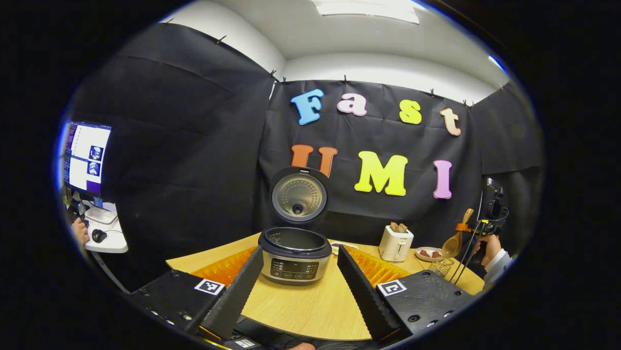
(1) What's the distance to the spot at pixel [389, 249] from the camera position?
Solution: 58.2 cm.
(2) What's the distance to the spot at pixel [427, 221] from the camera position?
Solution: 79.3 cm.
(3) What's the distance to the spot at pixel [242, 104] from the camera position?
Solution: 97.8 cm.
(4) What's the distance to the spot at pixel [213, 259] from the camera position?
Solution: 42.3 cm.
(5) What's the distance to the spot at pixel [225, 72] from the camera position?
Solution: 76.9 cm.
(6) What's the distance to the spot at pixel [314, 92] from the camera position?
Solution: 117.2 cm.
